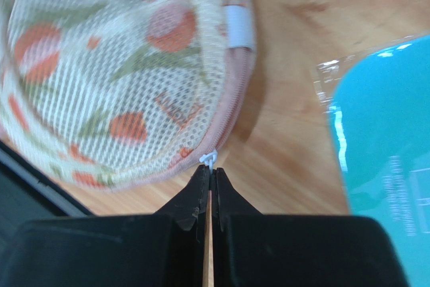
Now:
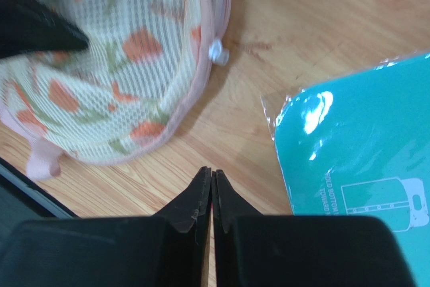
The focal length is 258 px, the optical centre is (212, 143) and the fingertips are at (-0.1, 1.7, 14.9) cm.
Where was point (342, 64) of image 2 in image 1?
[416, 23]
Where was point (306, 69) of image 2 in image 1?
[370, 32]
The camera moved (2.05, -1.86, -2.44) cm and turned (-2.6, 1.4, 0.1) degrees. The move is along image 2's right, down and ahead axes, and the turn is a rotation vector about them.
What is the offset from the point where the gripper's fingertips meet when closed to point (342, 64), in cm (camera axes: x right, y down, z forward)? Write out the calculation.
Same point in image 1: (416, 23)
Lens distortion: small
Without the rotation = (416, 23) rotated by (2.6, -1.4, -0.1) degrees = (410, 11)
Disparity in x = 410 − 342 = 68 px
Pixels from centre = 410 − 212 = 198 px
Depth = (focal length × move right − pixels from centre × move ahead) ÷ disparity = (258 × 2.05 − 198 × (-2.44)) ÷ 68 = (528.9 − (-483.12)) ÷ 68 = 1012.02 ÷ 68 = 14.9 cm
Right of the camera = (x − centre x) × depth ÷ focal length = (342 − 212) × 14.9 ÷ 258 = 7.5 cm
Down from the camera = (y − centre y) × depth ÷ focal length = (64 − 143) × 14.9 ÷ 258 = -4.6 cm
Offset = (right, down, depth) − fingertips = (7.5, -4.6, 14.9) − (-0.1, 1.7, 14.9) = (7.6, -6.3, 0.0) cm
Is that point where the fingertips would close? no
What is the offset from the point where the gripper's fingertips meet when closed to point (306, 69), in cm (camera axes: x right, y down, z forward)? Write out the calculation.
Same point in image 1: (370, 32)
Lens distortion: small
Without the rotation = (370, 32) rotated by (2.6, -1.4, -0.1) degrees = (364, 19)
Disparity in x = 364 − 306 = 58 px
Pixels from centre = 364 − 212 = 152 px
Depth = (focal length × move right − pixels from centre × move ahead) ÷ disparity = (258 × 2.05 − 152 × (-2.44)) ÷ 58 = (528.9 − (-370.88)) ÷ 58 = 899.78 ÷ 58 = 15.5 cm
Right of the camera = (x − centre x) × depth ÷ focal length = (306 − 212) × 15.5 ÷ 258 = 5.6 cm
Down from the camera = (y − centre y) × depth ÷ focal length = (69 − 143) × 15.5 ÷ 258 = -4.4 cm
Offset = (right, down, depth) − fingertips = (5.6, -4.4, 15.5) − (-0.1, 1.7, 14.9) = (5.7, -6.1, 0.6) cm
Is that point where the fingertips would close? no
